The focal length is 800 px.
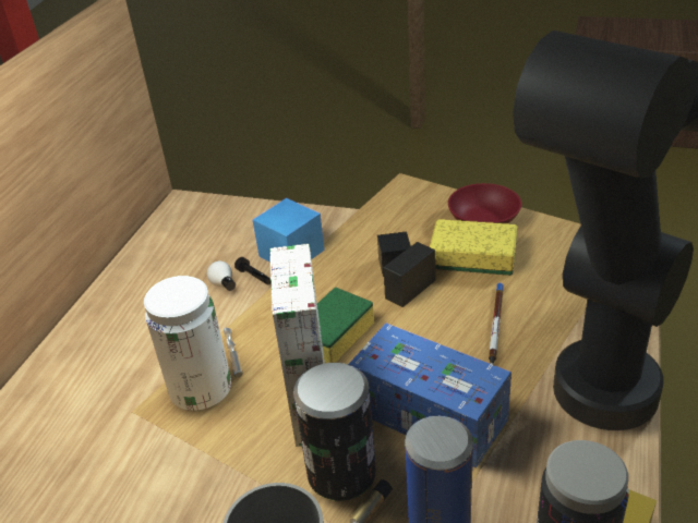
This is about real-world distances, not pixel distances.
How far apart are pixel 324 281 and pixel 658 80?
0.583m

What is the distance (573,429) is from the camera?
0.786 meters

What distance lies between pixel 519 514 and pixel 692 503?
111.2cm

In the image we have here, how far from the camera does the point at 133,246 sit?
1.094m

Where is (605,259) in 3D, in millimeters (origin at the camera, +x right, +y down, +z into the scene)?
(213, -1, 659)

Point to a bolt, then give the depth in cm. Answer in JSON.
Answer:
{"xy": [247, 267], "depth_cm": 101.5}

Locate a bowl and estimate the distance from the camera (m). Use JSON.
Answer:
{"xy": [484, 204], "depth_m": 1.102}

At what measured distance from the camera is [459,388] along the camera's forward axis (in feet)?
2.455

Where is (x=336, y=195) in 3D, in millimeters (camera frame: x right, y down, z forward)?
(-42, -222, 2677)

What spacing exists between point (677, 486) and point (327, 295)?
1124mm

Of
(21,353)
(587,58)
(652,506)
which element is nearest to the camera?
(587,58)

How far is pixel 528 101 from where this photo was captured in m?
0.522

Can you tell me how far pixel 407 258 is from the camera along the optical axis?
94.5cm

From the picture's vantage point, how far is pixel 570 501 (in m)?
0.568

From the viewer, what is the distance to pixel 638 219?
603 millimetres

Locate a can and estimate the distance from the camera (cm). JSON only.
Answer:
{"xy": [336, 430], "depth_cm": 67.6}

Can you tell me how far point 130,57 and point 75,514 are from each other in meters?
0.609

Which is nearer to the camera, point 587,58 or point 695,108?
point 587,58

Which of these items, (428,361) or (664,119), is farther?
(428,361)

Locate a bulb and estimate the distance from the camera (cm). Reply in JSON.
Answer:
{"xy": [220, 275], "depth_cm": 98.8}

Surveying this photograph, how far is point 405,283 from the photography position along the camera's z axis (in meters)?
0.933
